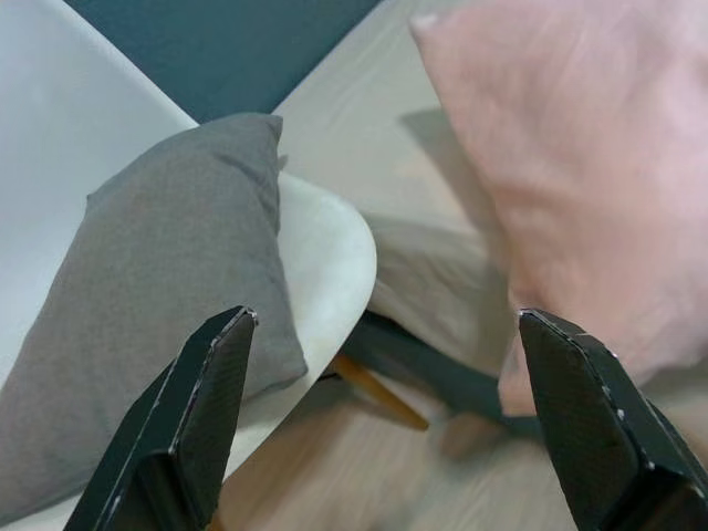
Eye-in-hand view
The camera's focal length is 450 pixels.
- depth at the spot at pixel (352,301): 437mm
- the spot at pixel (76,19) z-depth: 532mm
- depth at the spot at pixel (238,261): 345mm
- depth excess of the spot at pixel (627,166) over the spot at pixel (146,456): 196mm
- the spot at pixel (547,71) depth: 331mm
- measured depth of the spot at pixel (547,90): 328mm
